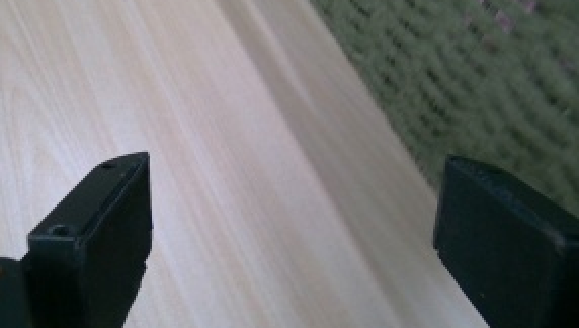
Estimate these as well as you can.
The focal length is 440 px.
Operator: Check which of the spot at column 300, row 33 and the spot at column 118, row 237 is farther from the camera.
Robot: the spot at column 300, row 33
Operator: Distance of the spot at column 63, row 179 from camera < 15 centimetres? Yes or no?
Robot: no
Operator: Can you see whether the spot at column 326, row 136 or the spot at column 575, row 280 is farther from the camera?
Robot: the spot at column 326, row 136
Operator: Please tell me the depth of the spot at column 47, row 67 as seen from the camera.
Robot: 22.9 centimetres
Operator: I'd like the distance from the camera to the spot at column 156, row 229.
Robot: 19.8 centimetres
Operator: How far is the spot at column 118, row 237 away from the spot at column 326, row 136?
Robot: 14.3 centimetres
